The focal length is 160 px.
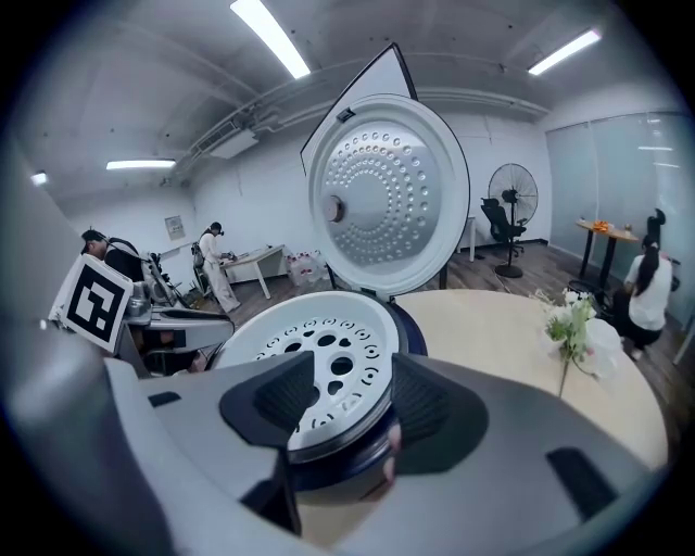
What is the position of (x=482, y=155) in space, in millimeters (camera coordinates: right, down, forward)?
(2281, -2103, 2081)

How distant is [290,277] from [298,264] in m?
0.490

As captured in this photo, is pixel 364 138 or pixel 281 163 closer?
pixel 364 138

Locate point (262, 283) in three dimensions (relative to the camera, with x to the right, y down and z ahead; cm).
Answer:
(-153.6, 17.0, 251.6)

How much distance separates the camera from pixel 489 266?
2.069 meters

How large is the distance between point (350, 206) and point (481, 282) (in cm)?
221.8

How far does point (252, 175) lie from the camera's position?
2699 mm

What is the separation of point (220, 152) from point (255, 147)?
2.253 ft

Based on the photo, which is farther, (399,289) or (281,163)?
(281,163)

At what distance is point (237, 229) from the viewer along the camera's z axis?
10.399 ft

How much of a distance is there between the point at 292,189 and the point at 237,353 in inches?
127.11

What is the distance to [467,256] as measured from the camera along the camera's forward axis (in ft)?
8.338

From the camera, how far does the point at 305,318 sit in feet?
0.814

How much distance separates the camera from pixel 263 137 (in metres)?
2.380

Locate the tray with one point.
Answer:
(316, 348)

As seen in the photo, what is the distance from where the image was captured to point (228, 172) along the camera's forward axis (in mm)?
2693

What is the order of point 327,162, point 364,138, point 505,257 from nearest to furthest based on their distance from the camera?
1. point 364,138
2. point 327,162
3. point 505,257

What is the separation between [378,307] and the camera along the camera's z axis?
191 millimetres
